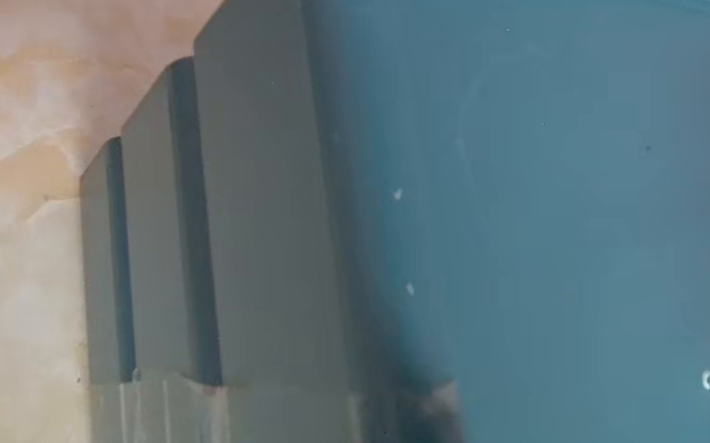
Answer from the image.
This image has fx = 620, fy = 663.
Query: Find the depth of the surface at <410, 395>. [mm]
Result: Looks like 90 mm.
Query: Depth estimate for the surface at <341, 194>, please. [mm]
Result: It's roughly 98 mm from the lens.
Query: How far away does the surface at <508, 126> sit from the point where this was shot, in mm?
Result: I'd say 129 mm.
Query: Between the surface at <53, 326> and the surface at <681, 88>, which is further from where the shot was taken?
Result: the surface at <53, 326>
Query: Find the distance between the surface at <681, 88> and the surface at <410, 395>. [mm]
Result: Somewhere around 126 mm.
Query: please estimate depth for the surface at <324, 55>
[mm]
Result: The camera is 105 mm from the surface at <324, 55>.
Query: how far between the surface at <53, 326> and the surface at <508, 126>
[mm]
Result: Around 217 mm.
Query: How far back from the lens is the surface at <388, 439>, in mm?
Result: Looks like 89 mm.
